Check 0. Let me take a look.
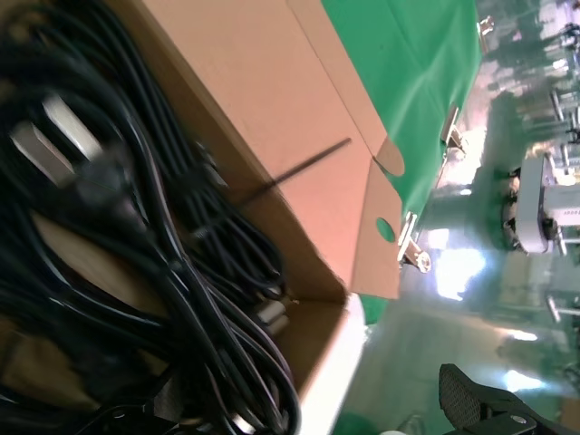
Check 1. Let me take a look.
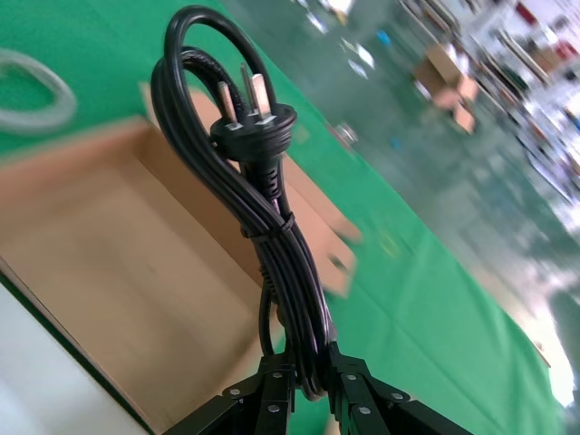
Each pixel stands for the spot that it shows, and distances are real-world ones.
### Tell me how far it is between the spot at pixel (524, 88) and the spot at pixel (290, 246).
I'd say 608 cm.

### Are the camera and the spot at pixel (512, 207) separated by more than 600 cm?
No.

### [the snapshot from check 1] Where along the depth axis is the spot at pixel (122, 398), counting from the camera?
26 cm or so.

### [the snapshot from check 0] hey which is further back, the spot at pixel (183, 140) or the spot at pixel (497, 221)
The spot at pixel (497, 221) lies farther out.

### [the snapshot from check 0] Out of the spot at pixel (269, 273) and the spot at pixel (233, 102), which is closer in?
The spot at pixel (233, 102), I think.

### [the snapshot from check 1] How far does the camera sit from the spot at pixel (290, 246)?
About 14 cm from the camera.

